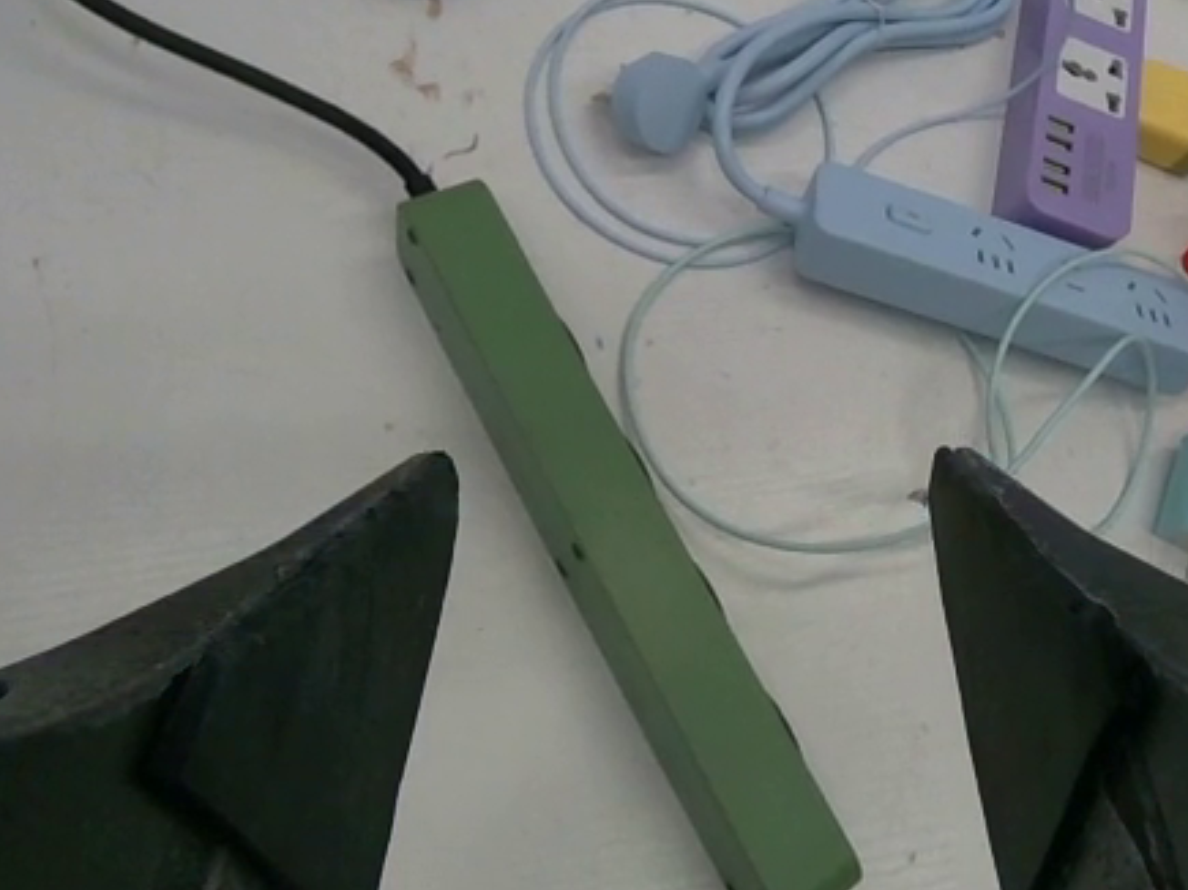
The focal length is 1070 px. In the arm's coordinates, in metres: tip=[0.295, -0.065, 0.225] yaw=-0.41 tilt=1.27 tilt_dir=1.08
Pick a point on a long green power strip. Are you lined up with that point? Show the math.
Long green power strip: at (722, 741)
Spot straight below the gripper: (547, 628)
Offset right in the picture: about 0.047 m
Offset up in the picture: about -0.034 m
Picture right, in the arm's axes = (cos(yaw), sin(yaw)) = (cos(-0.41), sin(-0.41)) = (0.917, -0.399)
Picture up, in the arm's axes = (-sin(yaw), cos(yaw)) = (0.399, 0.917)
Move = offset right * picture right + offset up * picture up = 0.047 * (0.917, -0.399) + (-0.034) * (0.399, 0.917) = (0.030, -0.050) m
Target = tip + move = (0.295, -0.065) + (0.030, -0.050) = (0.325, -0.115) m
Length of the move = sqrt(0.030^2 + (-0.050)^2) = 0.058 m
Lined up (within 0.02 m)? 0.058 >= 0.02, so no
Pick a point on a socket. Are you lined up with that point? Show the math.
Socket: at (1069, 148)
Spot straight below the gripper: (547, 628)
Offset right in the picture: about 0.199 m
Offset up in the picture: about 0.197 m
Picture right, in the arm's axes = (cos(yaw), sin(yaw)) = (cos(-0.41), sin(-0.41)) = (0.917, -0.399)
Picture up, in the arm's axes = (-sin(yaw), cos(yaw)) = (0.399, 0.917)
Move = offset right * picture right + offset up * picture up = 0.199 * (0.917, -0.399) + 0.197 * (0.399, 0.917) = (0.261, 0.101) m
Target = tip + move = (0.295, -0.065) + (0.261, 0.101) = (0.556, 0.036) m
Length of the move = sqrt(0.261^2 + 0.101^2) = 0.280 m
Lined up (within 0.02 m)? 0.280 >= 0.02, so no
